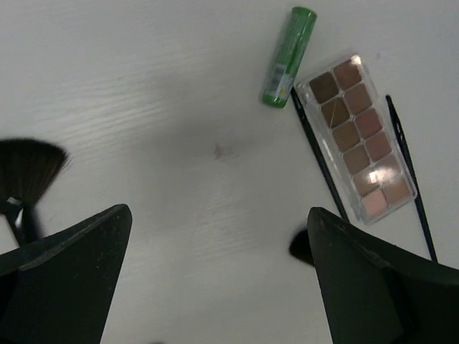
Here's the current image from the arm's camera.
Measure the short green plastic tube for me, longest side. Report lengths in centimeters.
approximately 7.1 centimetres
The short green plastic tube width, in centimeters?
approximately 1.9 centimetres
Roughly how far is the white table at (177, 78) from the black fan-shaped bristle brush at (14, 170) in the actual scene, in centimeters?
approximately 12.9 centimetres
